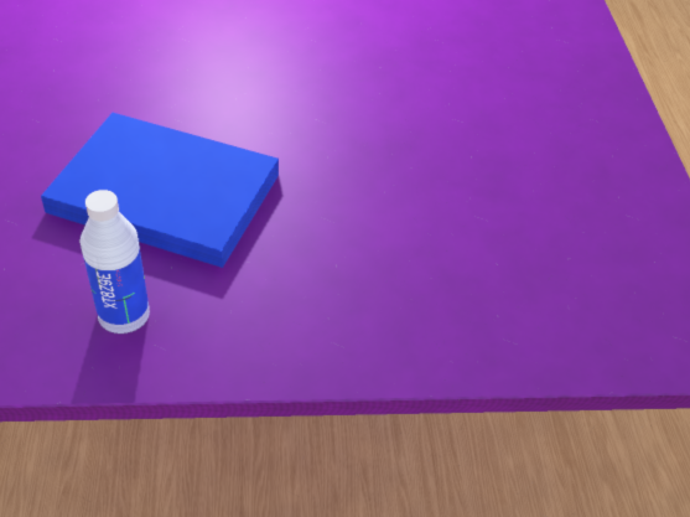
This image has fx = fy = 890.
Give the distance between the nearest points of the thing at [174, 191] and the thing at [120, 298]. approximately 7.4 cm
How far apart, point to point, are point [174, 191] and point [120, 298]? approximately 19.8 cm
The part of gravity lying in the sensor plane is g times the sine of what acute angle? approximately 43°
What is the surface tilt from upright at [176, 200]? approximately 90°
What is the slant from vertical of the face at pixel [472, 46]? approximately 90°
